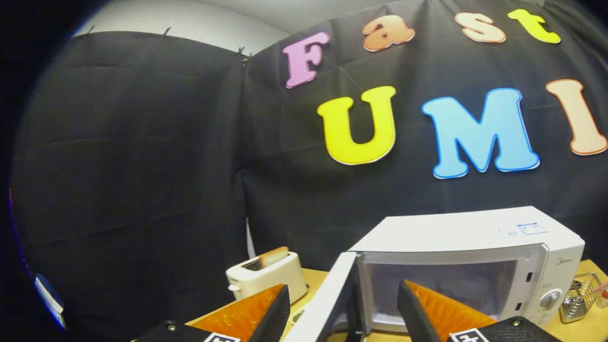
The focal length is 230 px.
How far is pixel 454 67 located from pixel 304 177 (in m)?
0.75

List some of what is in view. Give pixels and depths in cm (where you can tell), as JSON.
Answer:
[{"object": "cream toaster", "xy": [267, 273], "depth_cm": 48.9}, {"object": "small wire basket", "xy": [579, 299]}, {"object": "white microwave", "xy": [489, 243], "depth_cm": 23.2}]

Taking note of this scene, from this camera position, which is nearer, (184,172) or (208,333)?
(208,333)

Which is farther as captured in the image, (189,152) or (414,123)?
(189,152)

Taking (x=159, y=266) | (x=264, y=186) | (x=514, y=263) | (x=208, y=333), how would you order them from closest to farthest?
(x=208, y=333) → (x=514, y=263) → (x=159, y=266) → (x=264, y=186)

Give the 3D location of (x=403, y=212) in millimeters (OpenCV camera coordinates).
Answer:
(321, 151, 673)

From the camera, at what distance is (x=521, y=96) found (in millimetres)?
420

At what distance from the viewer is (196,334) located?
65 mm

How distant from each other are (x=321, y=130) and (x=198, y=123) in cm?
55.3

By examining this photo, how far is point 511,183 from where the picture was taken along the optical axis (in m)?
0.45

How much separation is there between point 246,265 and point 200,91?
90.7 centimetres

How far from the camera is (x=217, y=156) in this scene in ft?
3.24

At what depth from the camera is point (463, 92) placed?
22.11 inches

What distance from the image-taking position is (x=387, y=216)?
70.6cm

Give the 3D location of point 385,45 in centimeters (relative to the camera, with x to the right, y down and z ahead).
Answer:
(29.7, -60.6, 75.3)

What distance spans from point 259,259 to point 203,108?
2.680ft

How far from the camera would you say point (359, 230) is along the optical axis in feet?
2.49

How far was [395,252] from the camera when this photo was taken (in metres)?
0.30
